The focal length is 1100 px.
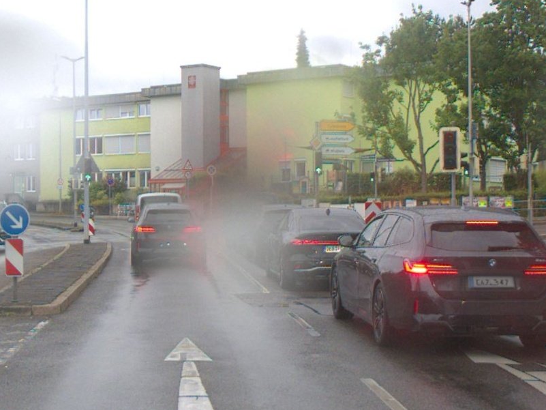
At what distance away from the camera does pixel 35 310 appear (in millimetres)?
15023

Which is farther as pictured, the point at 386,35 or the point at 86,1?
the point at 386,35

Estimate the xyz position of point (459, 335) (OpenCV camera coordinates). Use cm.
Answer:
(188, 125, 1135)

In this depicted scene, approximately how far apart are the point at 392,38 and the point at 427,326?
57384 millimetres

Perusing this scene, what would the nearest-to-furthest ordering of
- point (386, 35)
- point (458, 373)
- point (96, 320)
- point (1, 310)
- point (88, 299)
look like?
point (458, 373) < point (96, 320) < point (1, 310) < point (88, 299) < point (386, 35)

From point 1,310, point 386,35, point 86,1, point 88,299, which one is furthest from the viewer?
point 386,35

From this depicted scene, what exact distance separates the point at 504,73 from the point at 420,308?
58027 millimetres

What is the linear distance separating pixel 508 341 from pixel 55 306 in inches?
253

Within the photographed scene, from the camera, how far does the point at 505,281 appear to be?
37.6ft

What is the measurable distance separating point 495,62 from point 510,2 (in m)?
3.55

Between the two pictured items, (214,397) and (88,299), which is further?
(88,299)

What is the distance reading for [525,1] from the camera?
67.2 metres

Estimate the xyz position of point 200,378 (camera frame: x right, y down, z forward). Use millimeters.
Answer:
(-615, 1403, 9336)

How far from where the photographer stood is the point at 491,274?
1151 cm

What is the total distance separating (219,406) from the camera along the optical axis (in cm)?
810

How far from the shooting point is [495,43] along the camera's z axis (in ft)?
226

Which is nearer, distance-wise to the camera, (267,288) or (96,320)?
(96,320)

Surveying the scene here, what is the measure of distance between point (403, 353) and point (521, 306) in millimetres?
1288

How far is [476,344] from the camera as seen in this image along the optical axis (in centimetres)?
1152

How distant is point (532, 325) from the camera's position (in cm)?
1152

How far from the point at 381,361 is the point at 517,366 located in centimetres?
137

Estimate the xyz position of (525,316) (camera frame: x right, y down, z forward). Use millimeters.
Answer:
(2575, 1090, 11507)

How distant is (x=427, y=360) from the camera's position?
11418mm
